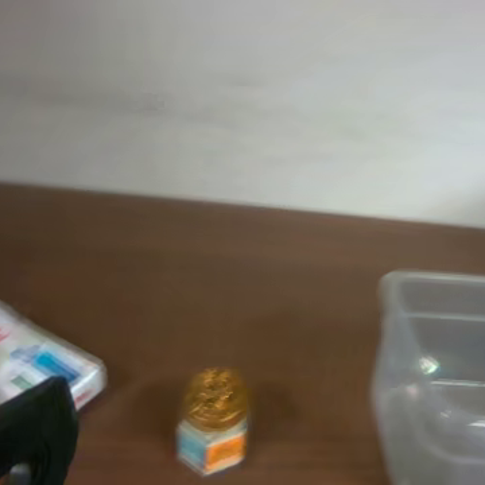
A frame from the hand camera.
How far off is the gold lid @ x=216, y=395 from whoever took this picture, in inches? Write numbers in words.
ten inches
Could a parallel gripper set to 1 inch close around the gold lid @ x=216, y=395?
nope
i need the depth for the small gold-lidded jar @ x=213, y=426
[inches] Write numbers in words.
ten inches
